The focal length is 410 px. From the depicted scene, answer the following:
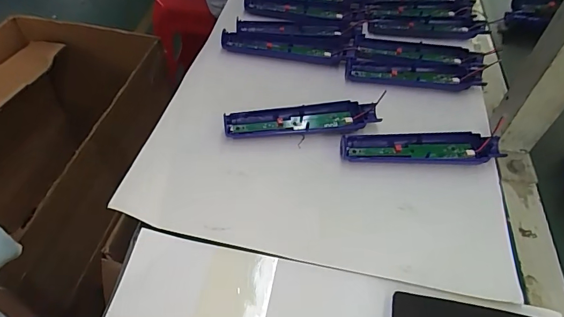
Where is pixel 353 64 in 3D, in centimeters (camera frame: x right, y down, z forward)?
(9.2, -12.2, 52.7)

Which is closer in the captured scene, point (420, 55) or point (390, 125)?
point (390, 125)

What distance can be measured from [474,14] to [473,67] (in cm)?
14.8

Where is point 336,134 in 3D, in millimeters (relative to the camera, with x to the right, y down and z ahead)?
(60, -26, 447)

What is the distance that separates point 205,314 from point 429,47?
46.0 centimetres

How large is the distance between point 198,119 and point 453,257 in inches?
11.43

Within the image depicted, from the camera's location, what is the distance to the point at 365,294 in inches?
13.65

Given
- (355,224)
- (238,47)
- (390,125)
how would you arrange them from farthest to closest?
(238,47), (390,125), (355,224)

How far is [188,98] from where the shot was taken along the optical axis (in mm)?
476

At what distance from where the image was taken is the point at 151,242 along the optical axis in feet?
1.158

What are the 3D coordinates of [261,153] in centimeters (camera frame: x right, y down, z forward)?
(-2.2, -0.5, 42.5)

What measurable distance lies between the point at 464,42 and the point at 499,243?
1.161 feet

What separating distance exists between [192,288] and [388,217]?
19.2cm

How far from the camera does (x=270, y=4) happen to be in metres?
0.601

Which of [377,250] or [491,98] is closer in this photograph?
[377,250]

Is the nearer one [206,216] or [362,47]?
[206,216]

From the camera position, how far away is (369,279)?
0.353 meters

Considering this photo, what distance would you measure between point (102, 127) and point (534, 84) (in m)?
0.694

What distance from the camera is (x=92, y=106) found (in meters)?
1.168

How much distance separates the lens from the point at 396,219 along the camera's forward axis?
0.390 m

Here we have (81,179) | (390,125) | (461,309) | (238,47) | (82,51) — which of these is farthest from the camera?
(82,51)

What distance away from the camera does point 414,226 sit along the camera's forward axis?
383 millimetres

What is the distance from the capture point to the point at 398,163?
0.431m
